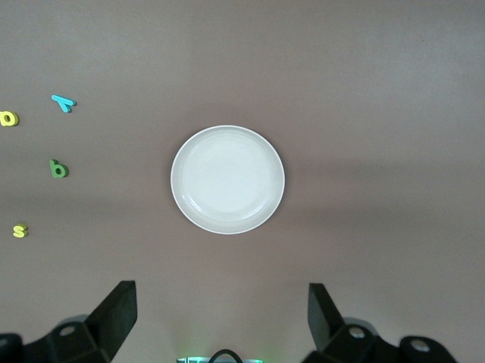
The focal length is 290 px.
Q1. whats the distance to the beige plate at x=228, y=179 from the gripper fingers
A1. 37.2 cm

